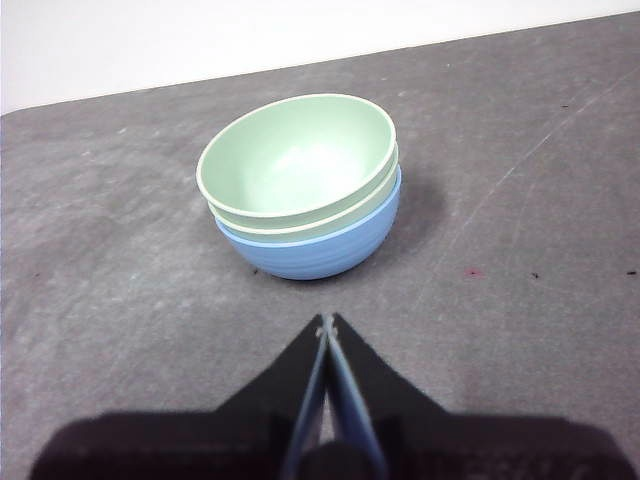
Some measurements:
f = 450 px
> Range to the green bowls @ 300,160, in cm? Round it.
37
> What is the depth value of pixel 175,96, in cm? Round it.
77
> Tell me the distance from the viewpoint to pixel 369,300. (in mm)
297
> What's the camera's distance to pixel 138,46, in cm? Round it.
79
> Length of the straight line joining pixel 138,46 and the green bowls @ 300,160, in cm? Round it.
58
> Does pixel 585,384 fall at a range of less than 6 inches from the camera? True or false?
False.
